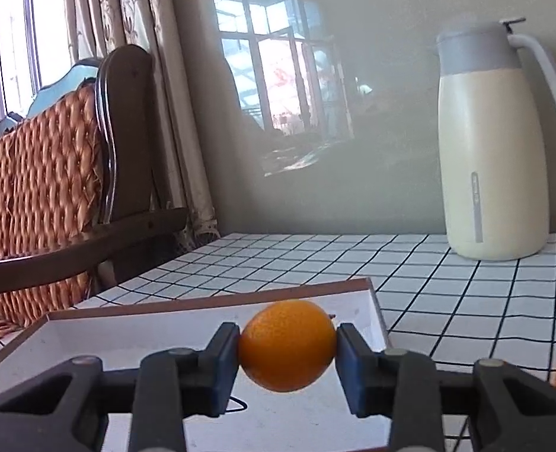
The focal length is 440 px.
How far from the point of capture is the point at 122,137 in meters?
0.787

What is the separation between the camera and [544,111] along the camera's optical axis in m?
0.506

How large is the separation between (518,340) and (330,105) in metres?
0.503

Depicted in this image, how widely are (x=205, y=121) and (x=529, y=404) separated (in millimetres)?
859

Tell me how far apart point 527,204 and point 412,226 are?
23.8 cm

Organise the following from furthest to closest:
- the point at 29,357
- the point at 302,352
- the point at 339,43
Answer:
the point at 339,43 > the point at 29,357 > the point at 302,352

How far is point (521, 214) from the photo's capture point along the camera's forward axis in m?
0.447

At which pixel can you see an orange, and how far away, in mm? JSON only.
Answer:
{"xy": [286, 344], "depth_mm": 121}

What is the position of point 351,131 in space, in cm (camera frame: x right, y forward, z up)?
(11.8, 69.3, 15.2)

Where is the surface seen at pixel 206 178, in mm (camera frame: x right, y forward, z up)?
(-143, 876, 94)

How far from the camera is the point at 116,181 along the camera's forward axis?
77.5cm

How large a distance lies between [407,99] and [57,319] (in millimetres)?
553

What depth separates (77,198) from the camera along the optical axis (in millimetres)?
801

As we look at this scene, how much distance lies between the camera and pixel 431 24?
1.867 feet

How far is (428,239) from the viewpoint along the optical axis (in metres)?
0.597

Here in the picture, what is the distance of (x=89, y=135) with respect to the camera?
0.787 m

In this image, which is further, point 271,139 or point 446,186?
point 271,139

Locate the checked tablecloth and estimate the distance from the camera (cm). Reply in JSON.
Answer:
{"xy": [536, 293], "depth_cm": 37.0}

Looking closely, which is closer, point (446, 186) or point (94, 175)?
point (446, 186)
